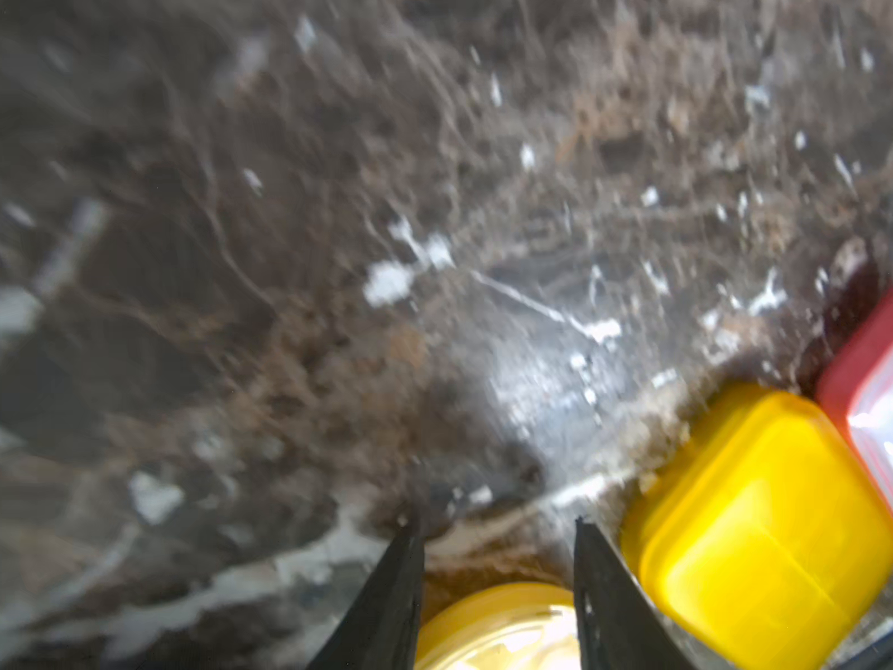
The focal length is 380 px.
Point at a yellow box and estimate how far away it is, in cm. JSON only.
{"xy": [760, 538], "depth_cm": 10.6}
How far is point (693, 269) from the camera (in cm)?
10.5
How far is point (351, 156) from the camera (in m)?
0.075
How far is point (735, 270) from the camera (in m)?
0.109
